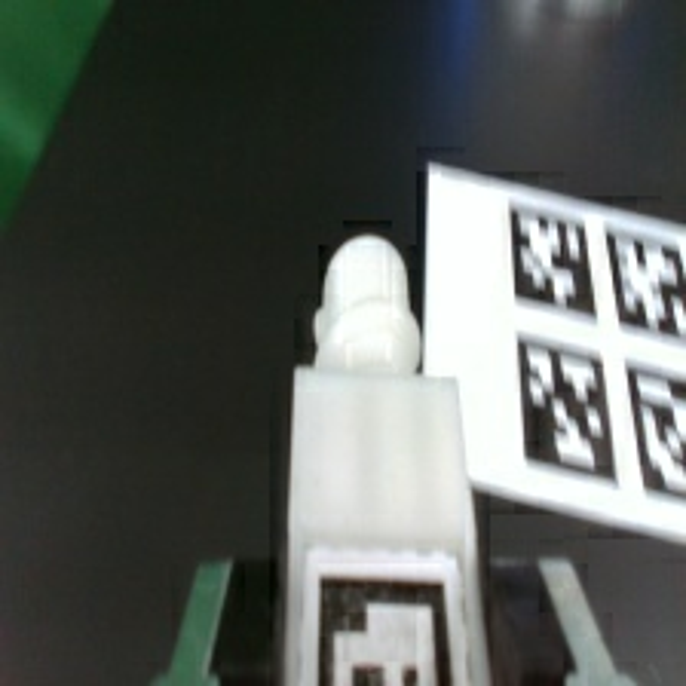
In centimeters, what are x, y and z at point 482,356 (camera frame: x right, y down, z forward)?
(7.4, 0.6, 26.6)

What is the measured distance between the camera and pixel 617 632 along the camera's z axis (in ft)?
0.717

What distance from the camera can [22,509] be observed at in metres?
0.217

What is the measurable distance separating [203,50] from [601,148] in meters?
0.283

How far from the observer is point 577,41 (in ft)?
1.264

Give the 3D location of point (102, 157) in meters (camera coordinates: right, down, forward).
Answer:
(-0.151, -0.062, 0.299)

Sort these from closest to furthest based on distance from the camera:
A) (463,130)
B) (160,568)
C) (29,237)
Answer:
(160,568) → (29,237) → (463,130)

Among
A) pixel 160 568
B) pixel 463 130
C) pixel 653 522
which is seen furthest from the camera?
pixel 463 130

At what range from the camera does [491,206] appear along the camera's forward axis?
31.0 centimetres

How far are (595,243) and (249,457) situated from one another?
225mm

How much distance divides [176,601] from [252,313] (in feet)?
0.308

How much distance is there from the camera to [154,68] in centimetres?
33.2

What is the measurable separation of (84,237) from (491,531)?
237 mm

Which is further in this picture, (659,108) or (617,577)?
(659,108)

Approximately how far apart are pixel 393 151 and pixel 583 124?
0.142 m

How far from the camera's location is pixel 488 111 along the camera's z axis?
345 millimetres

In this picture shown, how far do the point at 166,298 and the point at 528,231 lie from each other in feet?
0.712

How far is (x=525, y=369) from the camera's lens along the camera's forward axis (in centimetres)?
26.5

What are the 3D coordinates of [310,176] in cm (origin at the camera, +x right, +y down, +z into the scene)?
(-2.4, -5.8, 30.7)

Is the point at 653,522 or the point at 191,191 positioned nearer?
the point at 653,522

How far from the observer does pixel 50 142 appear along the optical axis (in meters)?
0.300

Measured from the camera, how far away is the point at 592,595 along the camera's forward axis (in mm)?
223

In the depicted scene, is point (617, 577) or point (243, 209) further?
point (243, 209)
